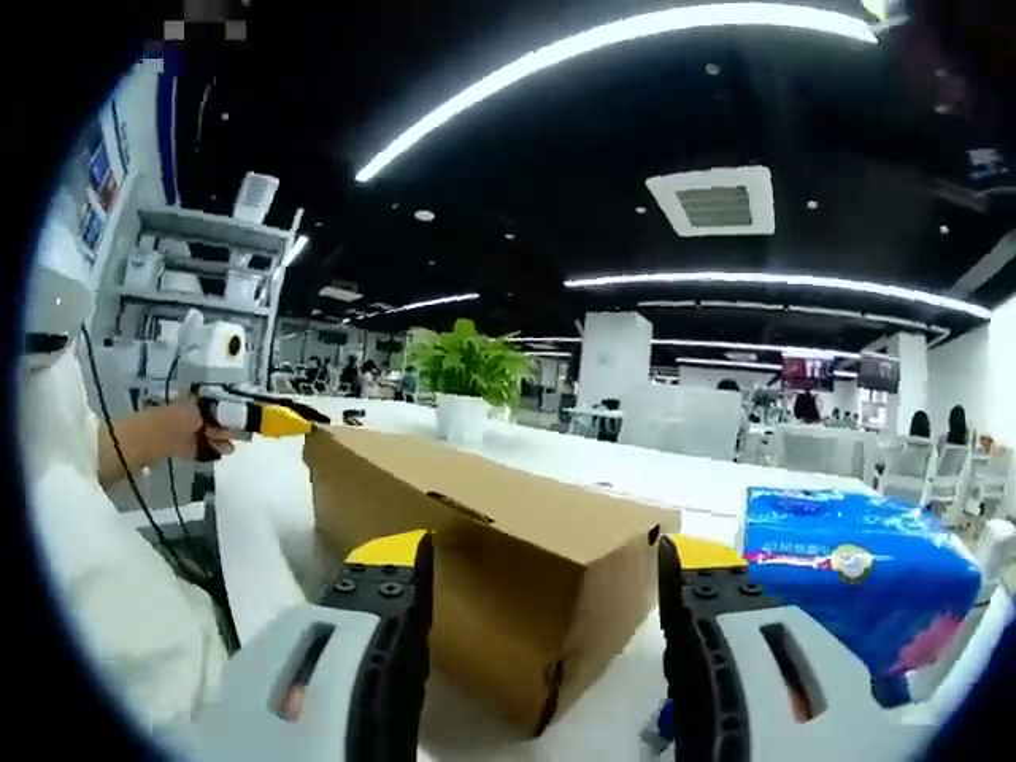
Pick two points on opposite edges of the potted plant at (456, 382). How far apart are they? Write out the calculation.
Actual span ≈ 27.0 cm
Edge pixels: (438, 421), (481, 334)
Span in pixels = sqrt((481 - 438)^2 + (421 - 334)^2) = 97 px
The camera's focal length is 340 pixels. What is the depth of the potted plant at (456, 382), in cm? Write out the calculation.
Distance from the camera = focal length * actual span / span in pixels = 340 * 27.0 / 97 = 94.6 cm
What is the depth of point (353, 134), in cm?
176.2
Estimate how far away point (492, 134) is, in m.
1.935
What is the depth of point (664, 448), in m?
1.156
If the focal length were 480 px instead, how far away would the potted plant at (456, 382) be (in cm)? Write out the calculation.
Distance from the camera = focal length * actual span / span in pixels = 480 * 27.0 / 97 = 133.6 cm
